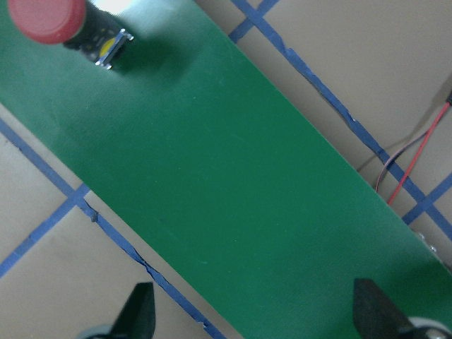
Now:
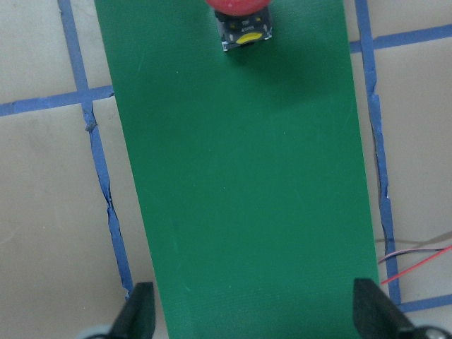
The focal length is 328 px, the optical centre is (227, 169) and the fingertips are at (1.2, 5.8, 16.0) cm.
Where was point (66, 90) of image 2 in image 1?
[60, 202]
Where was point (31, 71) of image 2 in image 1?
[27, 205]
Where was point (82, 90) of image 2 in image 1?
[70, 194]
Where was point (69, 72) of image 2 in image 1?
[53, 188]
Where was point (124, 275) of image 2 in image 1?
[192, 312]
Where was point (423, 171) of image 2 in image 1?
[369, 83]
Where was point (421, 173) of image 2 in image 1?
[368, 85]
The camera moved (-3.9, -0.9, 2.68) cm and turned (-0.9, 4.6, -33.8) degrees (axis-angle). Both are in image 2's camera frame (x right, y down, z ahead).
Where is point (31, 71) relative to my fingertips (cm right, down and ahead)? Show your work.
Match in image 1: (27, 205)
Lens distortion: small
Without the rotation = (27, 205) rotated by (0.9, -4.6, 33.8) degrees = (6, 70)
Parallax in x = 6 - 31 = -25 px
Pixels from centre = 6 - 227 = -221 px
Depth = (focal length * move right - pixels from centre * move ahead) / parallax = (328 * (-3.9) - (-221) * 2.68) / (-25) = (-1279.2 - (-592.28)) / (-25) = -686.92 / (-25) = 27.5 cm
Right of the camera = (x - centre x) * depth / focal length = (31 - 227) * 27.5 / 328 = -16.4 cm
Down from the camera = (y - centre y) * depth / focal length = (71 - 169) * 27.5 / 328 = -8.2 cm
From the fingertips = (right, down, depth) - fingertips = (-16.4, -8.2, 27.5) - (1.2, 5.8, 16.0) = (-17.6, -14.0, 11.5) cm
If I closed now, would that point be between the fingertips? no
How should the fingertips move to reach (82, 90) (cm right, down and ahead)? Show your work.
Match in image 1: (70, 194)
Lens distortion: small
Without the rotation = (70, 194) rotated by (0.9, -4.6, 33.8) degrees = (52, 87)
Parallax in x = 52 - 82 = -30 px
Pixels from centre = 52 - 227 = -175 px
Depth = (focal length * move right - pixels from centre * move ahead) / parallax = (328 * (-3.9) - (-175) * 2.68) / (-30) = (-1279.2 - (-469)) / (-30) = -810.2 / (-30) = 27.0 cm
Right of the camera = (x - centre x) * depth / focal length = (82 - 227) * 27.0 / 328 = -11.9 cm
Down from the camera = (y - centre y) * depth / focal length = (90 - 169) * 27.0 / 328 = -6.5 cm
From the fingertips = (right, down, depth) - fingertips = (-11.9, -6.5, 27.0) - (1.2, 5.8, 16.0) = (-13.1, -12.3, 11.0) cm
If I closed now, would that point be between the fingertips? no
